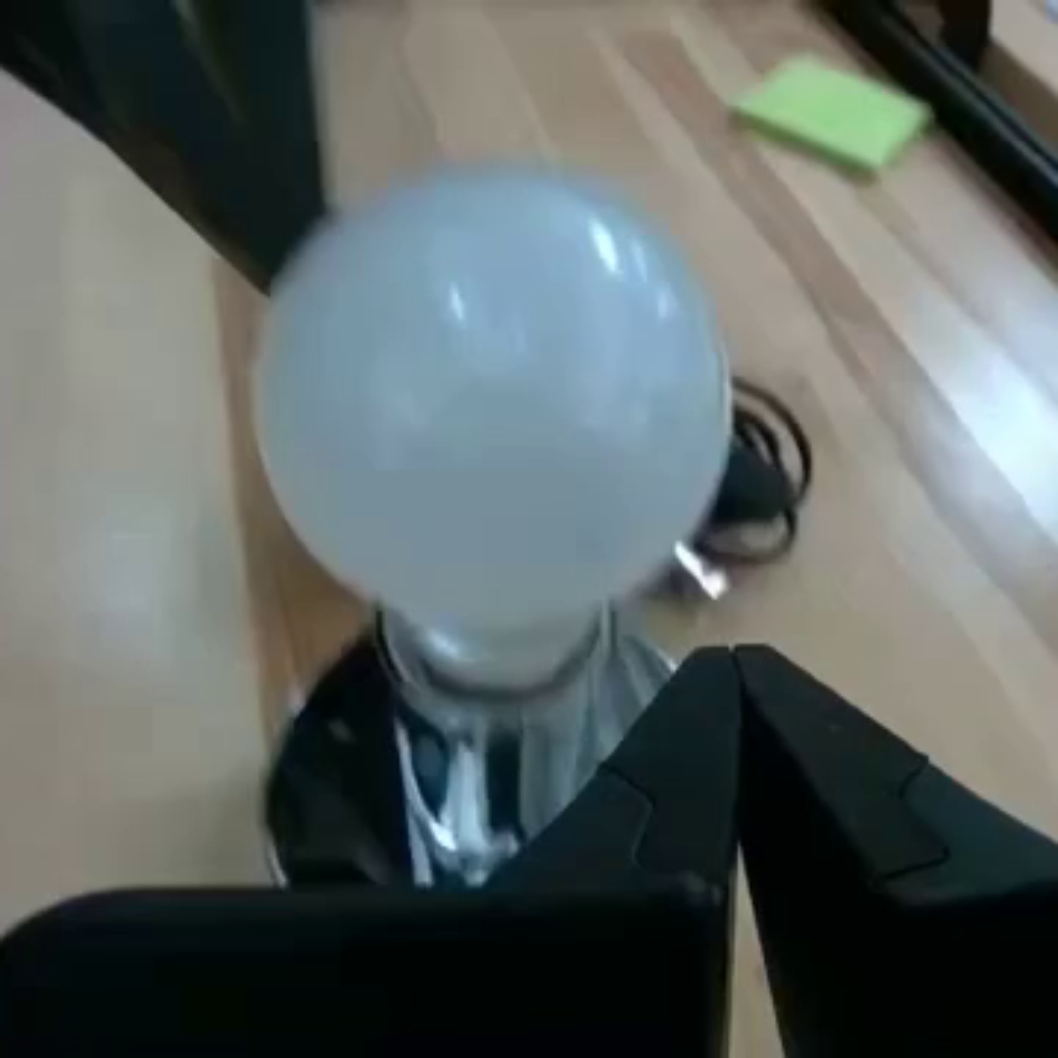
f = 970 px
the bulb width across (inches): 2.4
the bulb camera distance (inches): 4.6
